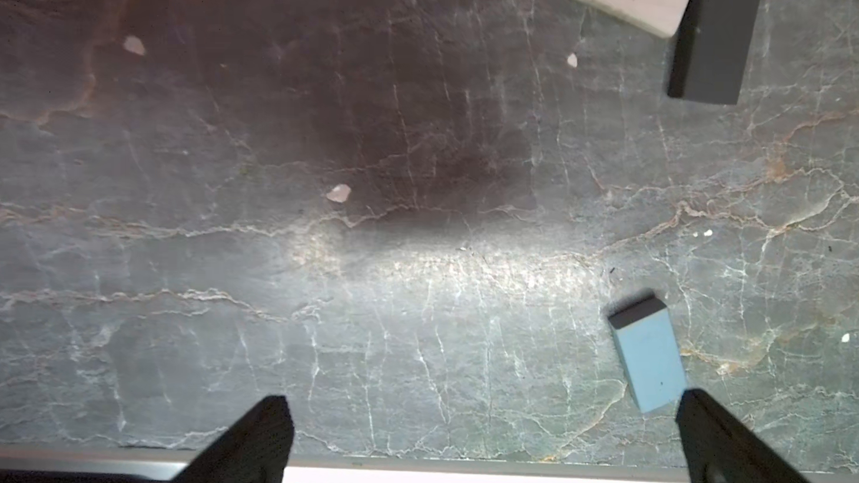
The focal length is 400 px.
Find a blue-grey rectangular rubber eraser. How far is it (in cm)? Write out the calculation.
Location: (643, 326)
Edge pixels: (634, 304), (667, 404)
Apparent size = √((667 - 634)² + (404 - 304)²) = 105 px
Physical size ≈ 4.8 cm
Depth = focal length · physical size / apparent size = 400 · 4.8 / 105 = 18.3 cm
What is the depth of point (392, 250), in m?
0.16
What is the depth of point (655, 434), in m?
0.20
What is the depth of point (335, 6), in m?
0.14
